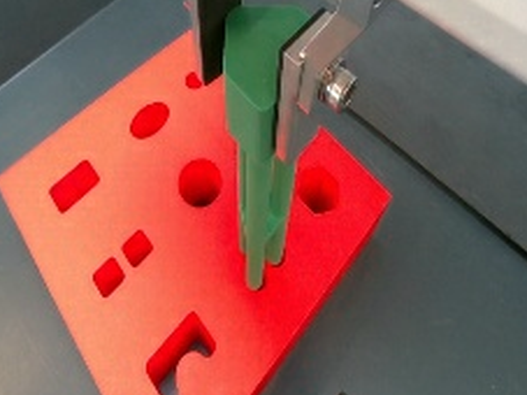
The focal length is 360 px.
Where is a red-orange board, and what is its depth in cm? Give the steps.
Position in the image: (126, 214)
Edge pixels: (31, 152), (294, 343)
Size in pixels = √((294 − 31)² + (343 − 152)²) = 325 px
True size ≈ 24.0 cm
Depth = focal length × true size / size in pixels = 360 × 24.0 / 325 = 26.6 cm
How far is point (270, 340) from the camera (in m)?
0.239
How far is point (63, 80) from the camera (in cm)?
40.8
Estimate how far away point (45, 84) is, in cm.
40.5
